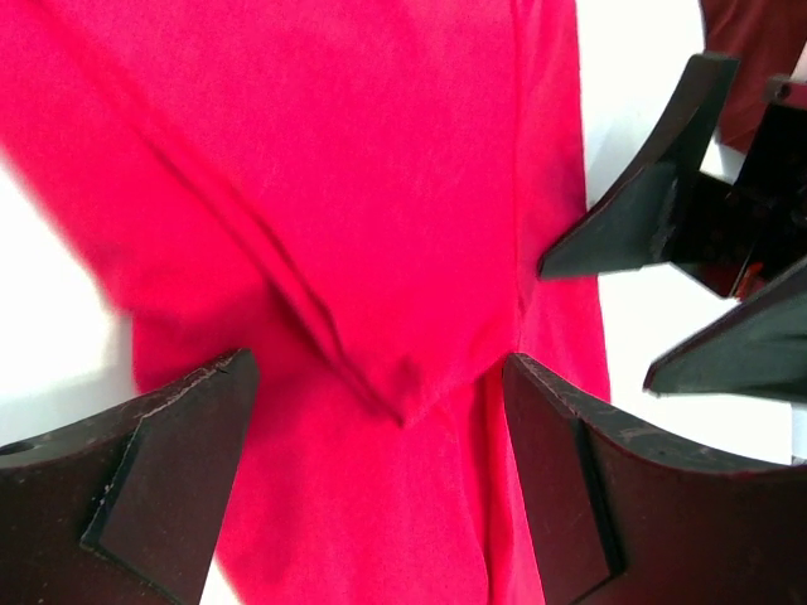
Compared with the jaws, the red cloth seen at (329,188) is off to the left.
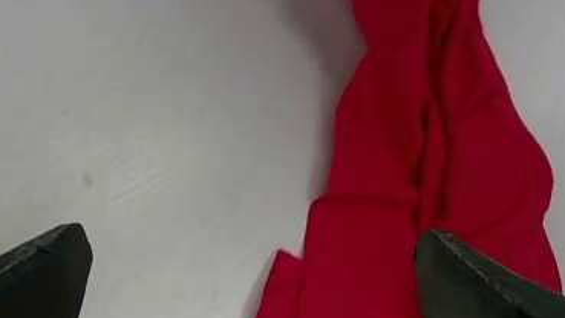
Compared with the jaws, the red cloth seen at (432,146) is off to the right.
